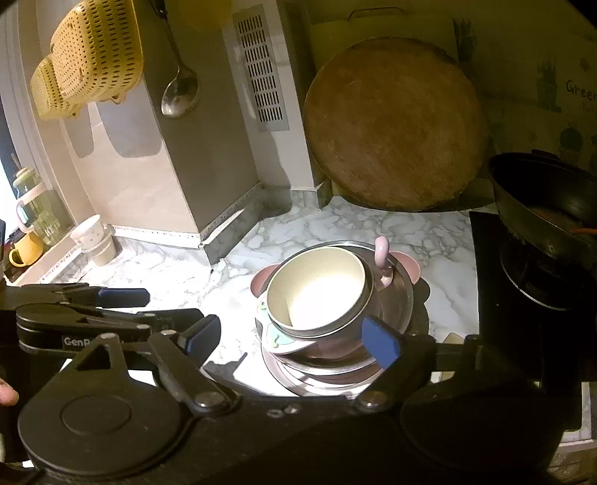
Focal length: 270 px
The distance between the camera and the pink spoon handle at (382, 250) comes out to 30.5 cm.
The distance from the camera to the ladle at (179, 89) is 38.3 cm.
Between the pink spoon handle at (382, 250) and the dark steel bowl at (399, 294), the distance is 5.6 cm.
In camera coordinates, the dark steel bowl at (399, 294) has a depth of 30.5 cm.
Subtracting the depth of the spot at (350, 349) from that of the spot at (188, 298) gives 22.1 cm.
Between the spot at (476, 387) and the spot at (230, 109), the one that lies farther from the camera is the spot at (230, 109).
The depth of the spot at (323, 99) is 49.5 cm.
